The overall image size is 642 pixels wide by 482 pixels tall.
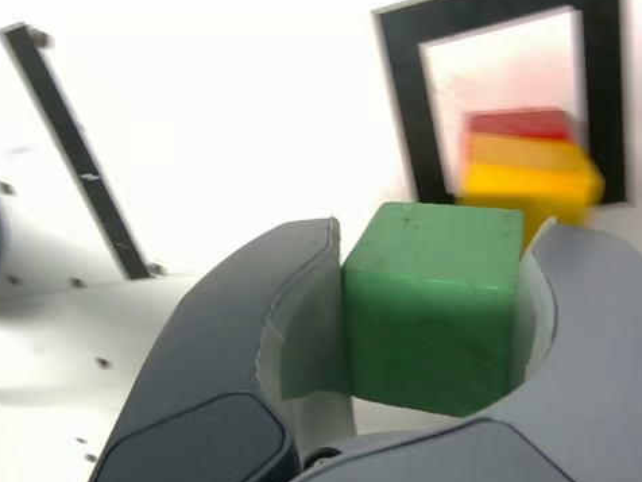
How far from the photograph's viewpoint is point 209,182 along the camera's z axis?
0.952ft

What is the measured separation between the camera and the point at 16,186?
0.326 m

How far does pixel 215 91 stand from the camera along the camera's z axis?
26.6 cm

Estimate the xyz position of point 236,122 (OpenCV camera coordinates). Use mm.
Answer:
(-42, -59, 270)

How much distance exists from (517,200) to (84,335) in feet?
1.032

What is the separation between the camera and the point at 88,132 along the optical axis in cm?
29.6

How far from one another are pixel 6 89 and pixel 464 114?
244 millimetres

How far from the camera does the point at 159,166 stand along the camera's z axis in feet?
0.962

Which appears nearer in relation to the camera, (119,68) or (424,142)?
(424,142)

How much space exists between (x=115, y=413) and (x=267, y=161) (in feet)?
0.828

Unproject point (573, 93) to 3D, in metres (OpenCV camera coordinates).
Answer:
(0.108, -0.063, 0.224)

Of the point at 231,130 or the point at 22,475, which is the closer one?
the point at 231,130

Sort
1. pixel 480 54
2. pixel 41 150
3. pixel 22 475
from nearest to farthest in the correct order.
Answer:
pixel 480 54 < pixel 41 150 < pixel 22 475

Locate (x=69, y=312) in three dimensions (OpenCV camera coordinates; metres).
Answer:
(-0.173, 0.049, 0.365)

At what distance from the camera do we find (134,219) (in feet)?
1.031

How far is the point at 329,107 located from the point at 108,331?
0.224 meters

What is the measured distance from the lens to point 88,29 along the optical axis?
0.269 meters

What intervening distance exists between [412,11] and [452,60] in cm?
2.7

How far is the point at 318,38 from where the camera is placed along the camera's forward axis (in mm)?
242

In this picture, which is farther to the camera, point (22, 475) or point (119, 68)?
point (22, 475)

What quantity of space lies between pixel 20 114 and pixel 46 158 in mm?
26

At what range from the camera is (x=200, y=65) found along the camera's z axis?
10.31 inches

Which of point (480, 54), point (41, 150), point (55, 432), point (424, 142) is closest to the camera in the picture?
point (480, 54)
